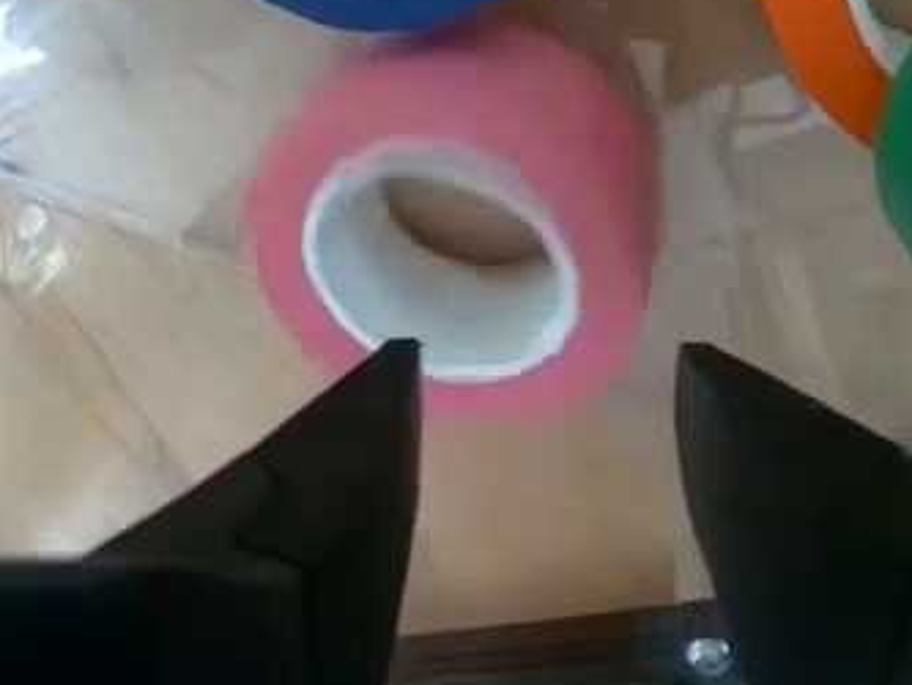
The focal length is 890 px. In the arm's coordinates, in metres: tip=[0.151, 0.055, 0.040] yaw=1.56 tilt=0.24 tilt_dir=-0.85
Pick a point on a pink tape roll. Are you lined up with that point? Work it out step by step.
Pink tape roll: at (480, 110)
Going straight down, the gripper lands at: (577, 257)
Error right in the picture: about -0.015 m
Error up in the picture: about 0.022 m
Picture right, in the arm's axes = (cos(yaw), sin(yaw)) = (cos(1.56), sin(1.56)) = (0.011, 1.000)
Picture up, in the arm's axes = (-sin(yaw), cos(yaw)) = (-1.000, 0.011)
Move = error right * picture right + error up * picture up = -0.015 * (0.011, 1.000) + 0.022 * (-1.000, 0.011) = (-0.022, -0.015) m
Goal = tip + move = (0.151, 0.055) + (-0.022, -0.015) = (0.129, 0.040) m
Distance to move = sqrt((-0.022)^2 + (-0.015)^2) = 0.027 m
Lined up (within 0.02 m)? 0.027 >= 0.02, so no
